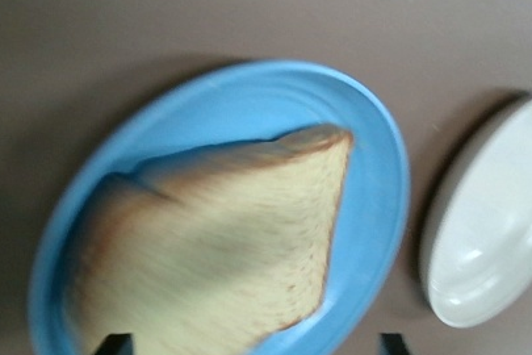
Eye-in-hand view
Before the grasp: does the bread at [201, 262] fit within a 28 cm grip aperture? Answer: yes
Work out how far the blue plate at [256, 100] is from the camera's viewpoint. A rough figure will do. Answer in a sentence. Answer: It's roughly 23 cm from the lens.
